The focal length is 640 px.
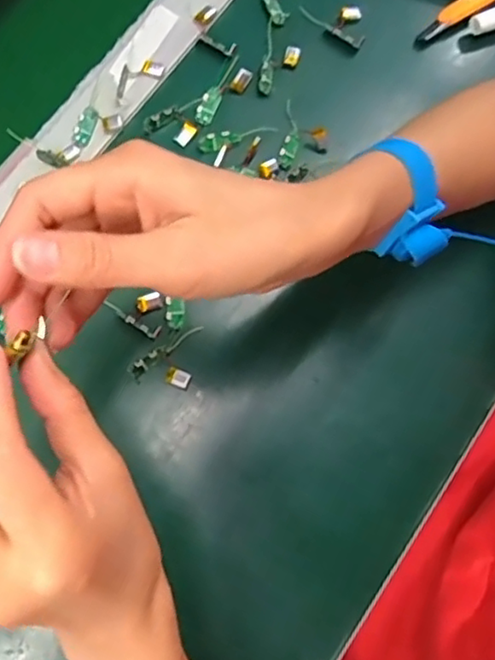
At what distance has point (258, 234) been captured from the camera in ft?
0.777

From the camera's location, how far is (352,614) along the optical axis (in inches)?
15.14

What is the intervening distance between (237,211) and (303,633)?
263mm

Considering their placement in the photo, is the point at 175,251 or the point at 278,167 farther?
the point at 278,167

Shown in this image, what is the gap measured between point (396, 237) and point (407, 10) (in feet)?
0.835

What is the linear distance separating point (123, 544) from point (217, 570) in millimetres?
169

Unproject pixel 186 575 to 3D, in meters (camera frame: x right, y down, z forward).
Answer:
(-0.038, 0.143, 0.382)

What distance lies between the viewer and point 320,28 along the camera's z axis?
1.486 feet

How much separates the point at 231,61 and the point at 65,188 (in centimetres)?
25.8

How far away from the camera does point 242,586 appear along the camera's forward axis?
38.5 centimetres

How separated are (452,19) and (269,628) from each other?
1.364 ft

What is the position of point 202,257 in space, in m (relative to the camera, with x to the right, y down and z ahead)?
(-0.017, -0.027, 0.228)

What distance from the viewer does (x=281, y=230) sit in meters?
0.241

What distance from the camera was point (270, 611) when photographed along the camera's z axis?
382mm

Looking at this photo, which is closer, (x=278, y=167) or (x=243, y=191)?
(x=243, y=191)

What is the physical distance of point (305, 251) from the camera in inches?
9.64

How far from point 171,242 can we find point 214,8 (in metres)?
0.292

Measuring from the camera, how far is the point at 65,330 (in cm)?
25.1

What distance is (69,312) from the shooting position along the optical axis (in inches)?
9.90

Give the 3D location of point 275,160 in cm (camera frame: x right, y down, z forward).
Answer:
(1.7, -11.4, 42.3)
